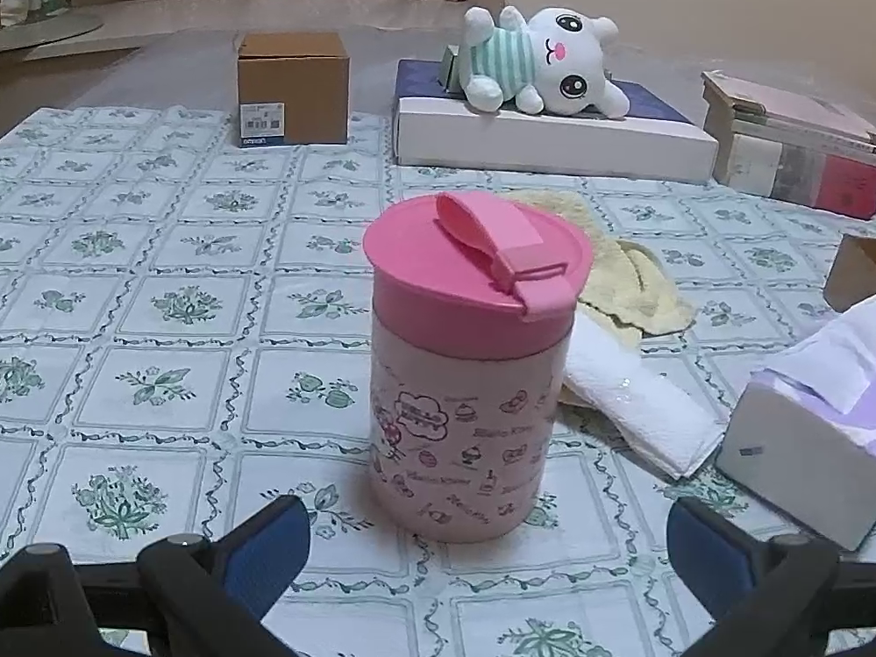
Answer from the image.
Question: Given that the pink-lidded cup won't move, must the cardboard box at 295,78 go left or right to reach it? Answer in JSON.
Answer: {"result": "right"}

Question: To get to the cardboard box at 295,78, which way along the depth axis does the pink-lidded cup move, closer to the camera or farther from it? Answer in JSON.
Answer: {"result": "farther"}

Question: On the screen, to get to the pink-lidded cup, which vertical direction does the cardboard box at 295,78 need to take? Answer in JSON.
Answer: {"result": "down"}

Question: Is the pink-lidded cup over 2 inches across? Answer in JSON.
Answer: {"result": true}

